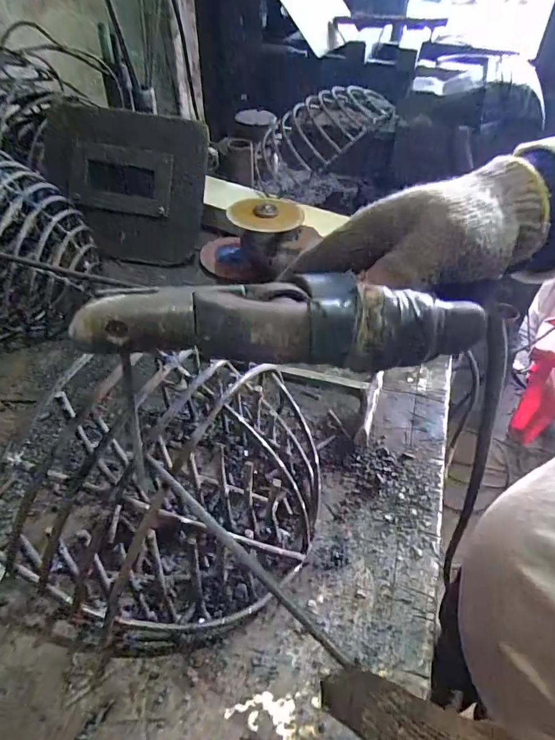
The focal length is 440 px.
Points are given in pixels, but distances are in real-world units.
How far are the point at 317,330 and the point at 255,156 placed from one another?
668 millimetres

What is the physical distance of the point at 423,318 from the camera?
0.606 feet

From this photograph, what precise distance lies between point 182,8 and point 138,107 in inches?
31.63

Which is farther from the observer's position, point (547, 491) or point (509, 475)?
point (509, 475)

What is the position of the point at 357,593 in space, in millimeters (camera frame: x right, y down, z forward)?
(57, 160, 316)

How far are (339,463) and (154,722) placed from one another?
0.224 metres

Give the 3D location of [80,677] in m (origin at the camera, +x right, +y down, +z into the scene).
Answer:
(-0.123, 0.192, 0.277)

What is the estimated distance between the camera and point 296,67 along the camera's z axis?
118.7cm

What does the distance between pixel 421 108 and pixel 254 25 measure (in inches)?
32.42

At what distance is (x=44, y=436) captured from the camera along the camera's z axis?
0.406 m

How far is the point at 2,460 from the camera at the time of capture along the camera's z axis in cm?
38.9

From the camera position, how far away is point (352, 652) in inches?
11.32

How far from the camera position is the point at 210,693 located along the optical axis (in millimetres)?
272

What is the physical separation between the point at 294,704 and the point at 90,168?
0.613 metres

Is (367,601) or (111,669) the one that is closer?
(111,669)

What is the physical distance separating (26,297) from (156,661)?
38.9cm

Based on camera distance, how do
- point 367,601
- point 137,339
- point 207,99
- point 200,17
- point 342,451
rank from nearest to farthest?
point 137,339
point 367,601
point 342,451
point 200,17
point 207,99

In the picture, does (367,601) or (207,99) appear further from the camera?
(207,99)

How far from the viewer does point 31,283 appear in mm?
488

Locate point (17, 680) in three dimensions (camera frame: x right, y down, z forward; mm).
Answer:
(-161, 193, 275)

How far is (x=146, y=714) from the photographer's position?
0.866ft

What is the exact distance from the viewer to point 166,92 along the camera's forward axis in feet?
4.614

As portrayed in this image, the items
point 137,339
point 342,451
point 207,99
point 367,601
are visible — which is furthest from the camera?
point 207,99
